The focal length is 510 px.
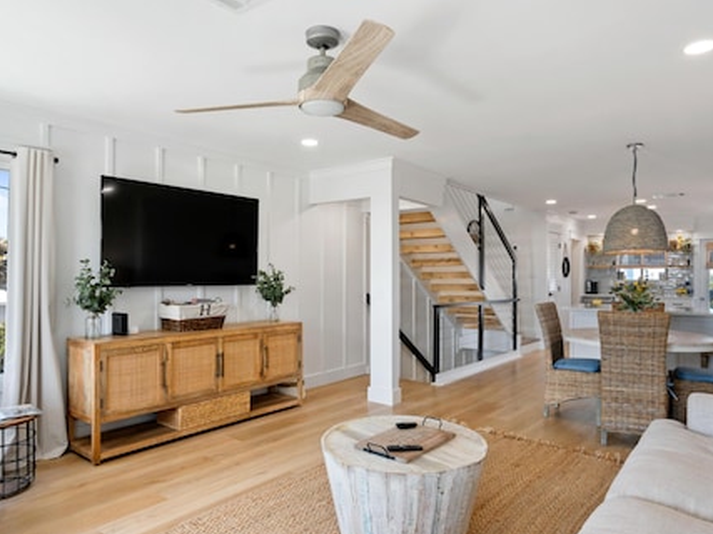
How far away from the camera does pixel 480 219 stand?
24.0 ft

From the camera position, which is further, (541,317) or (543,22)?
(541,317)

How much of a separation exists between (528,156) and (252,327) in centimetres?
306

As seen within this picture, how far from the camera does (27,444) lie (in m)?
3.27

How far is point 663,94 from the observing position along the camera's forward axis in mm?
3208

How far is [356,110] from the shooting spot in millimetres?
2623

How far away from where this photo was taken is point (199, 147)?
4669 millimetres

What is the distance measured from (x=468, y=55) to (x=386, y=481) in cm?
212

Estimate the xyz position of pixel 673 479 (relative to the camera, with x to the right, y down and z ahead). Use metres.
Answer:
(1.19, 0.80, 1.87)

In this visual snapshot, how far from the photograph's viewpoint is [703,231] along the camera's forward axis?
9.90m

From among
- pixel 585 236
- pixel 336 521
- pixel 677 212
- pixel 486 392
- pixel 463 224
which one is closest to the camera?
pixel 336 521

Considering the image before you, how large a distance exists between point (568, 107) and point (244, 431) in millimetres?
3433

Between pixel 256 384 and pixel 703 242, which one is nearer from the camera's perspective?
pixel 256 384

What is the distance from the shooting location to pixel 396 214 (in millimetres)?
5136

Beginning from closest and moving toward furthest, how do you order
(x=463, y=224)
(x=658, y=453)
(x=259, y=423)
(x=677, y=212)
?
(x=658, y=453) → (x=259, y=423) → (x=463, y=224) → (x=677, y=212)

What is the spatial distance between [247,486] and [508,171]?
13.8ft

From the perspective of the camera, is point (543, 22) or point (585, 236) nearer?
point (543, 22)

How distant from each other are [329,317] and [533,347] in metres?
4.28

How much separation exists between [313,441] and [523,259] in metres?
6.26

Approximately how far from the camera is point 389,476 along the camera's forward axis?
2076 mm

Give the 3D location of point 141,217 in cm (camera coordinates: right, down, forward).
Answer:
(-173, -39, 421)

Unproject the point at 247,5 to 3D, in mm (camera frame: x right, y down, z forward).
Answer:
(-457, -1105, 2207)

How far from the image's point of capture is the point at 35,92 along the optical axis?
332cm
